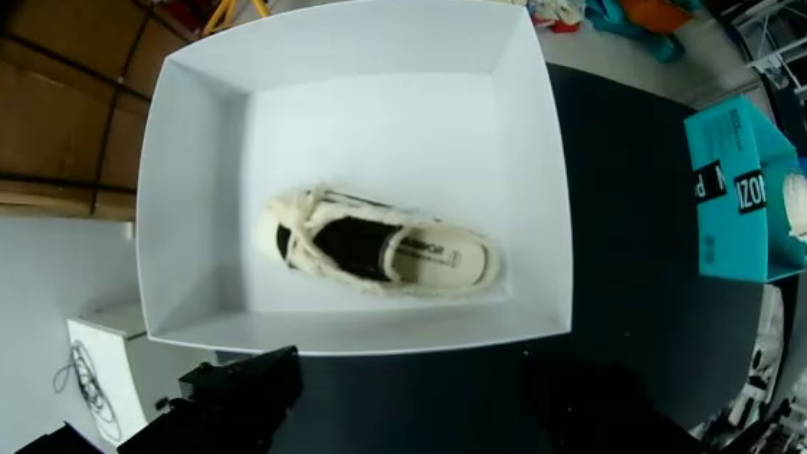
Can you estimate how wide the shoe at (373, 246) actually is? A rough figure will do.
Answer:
About 3 inches, judging by the image.
